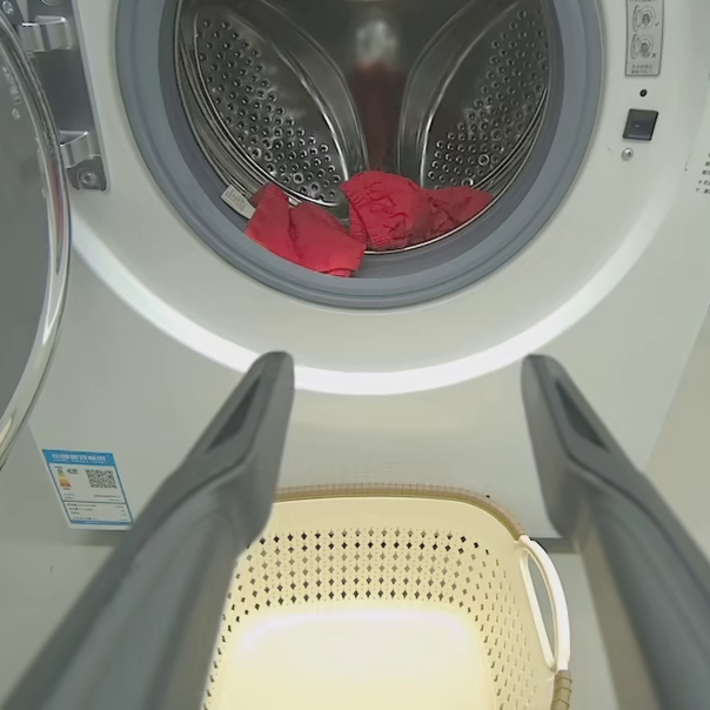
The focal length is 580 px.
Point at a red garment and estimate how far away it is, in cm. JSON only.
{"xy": [300, 232], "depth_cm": 46.7}
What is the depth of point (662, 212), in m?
0.409
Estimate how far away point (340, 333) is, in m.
0.467
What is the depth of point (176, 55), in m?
0.406
